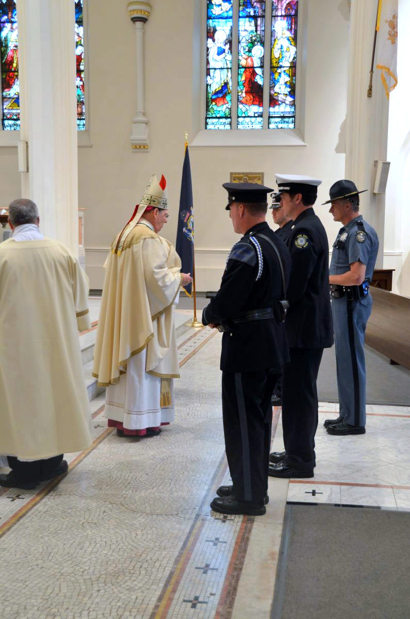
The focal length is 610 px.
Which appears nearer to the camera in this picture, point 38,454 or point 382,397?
point 38,454

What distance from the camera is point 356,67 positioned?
8.47m

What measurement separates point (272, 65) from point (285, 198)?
32.6ft

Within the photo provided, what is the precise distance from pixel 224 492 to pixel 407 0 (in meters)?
11.5

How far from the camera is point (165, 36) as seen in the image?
11914 millimetres

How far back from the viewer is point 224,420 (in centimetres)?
299

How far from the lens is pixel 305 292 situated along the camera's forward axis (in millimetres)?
3443

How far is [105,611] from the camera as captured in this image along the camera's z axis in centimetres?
223

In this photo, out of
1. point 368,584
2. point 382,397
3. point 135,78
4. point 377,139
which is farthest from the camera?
point 135,78

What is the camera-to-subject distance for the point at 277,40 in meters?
12.3

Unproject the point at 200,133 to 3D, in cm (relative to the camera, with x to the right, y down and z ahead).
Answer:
(-8, -356, 1228)

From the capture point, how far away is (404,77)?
11.9 m

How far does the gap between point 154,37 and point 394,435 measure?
33.2 feet

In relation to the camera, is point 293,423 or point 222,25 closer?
point 293,423

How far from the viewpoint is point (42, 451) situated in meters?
3.23

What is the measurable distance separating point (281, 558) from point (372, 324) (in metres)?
4.85

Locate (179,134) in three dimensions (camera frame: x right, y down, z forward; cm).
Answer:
(-50, -349, 1212)

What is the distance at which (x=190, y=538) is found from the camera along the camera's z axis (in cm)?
281

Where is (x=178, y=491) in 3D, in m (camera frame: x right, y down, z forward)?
(-0.15, 1.00, 3.35)

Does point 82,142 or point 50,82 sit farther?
point 82,142

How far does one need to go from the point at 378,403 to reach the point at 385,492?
187cm

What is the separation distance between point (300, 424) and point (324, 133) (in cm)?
950

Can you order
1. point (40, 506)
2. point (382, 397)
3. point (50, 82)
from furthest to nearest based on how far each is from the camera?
point (50, 82), point (382, 397), point (40, 506)
